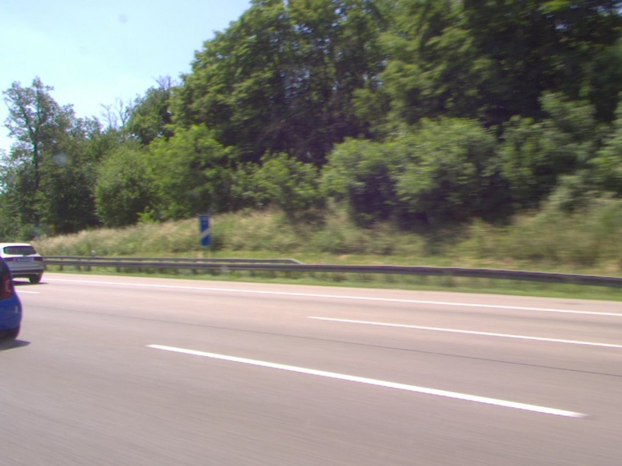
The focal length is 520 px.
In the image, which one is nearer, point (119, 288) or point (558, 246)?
point (558, 246)

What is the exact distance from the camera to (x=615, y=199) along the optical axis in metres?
18.7

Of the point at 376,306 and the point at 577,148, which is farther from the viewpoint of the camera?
the point at 577,148

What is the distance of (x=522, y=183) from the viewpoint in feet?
68.9

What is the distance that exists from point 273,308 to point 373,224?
41.0ft

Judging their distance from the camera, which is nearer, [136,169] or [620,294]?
[620,294]

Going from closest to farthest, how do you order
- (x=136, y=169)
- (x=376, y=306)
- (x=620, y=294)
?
1. (x=376, y=306)
2. (x=620, y=294)
3. (x=136, y=169)

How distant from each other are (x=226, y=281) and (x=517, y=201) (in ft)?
43.4

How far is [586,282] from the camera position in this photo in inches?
598

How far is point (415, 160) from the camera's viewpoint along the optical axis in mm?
24234

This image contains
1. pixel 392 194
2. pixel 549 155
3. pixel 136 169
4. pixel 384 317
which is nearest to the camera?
pixel 384 317

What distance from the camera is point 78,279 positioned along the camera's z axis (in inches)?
1023

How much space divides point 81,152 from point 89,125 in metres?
15.7

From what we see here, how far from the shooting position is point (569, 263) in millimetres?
17563

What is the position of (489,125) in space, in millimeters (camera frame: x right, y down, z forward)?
(9267, -5384, 26279)

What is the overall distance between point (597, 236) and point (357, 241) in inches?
415

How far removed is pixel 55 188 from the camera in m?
70.8

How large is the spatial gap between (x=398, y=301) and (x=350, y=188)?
38.9ft

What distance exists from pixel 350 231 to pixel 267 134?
1430 centimetres

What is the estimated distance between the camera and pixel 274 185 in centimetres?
3393

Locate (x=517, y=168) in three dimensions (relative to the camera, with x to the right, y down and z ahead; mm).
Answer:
(9118, -2742, 22076)

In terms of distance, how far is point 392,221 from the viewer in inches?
949

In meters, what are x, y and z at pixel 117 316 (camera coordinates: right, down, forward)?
(-4.06, 1.73, 11.88)
